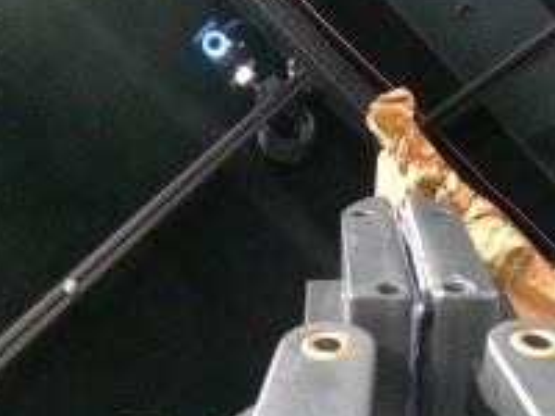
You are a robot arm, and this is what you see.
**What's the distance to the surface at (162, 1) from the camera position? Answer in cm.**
144.9cm.

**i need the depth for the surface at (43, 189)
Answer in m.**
1.269m.

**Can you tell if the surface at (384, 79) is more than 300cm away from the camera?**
No.

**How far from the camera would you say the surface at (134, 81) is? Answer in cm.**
138.4cm.

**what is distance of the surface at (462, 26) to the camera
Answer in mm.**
1488mm.

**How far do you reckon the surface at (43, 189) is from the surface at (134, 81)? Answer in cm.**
31.1cm.

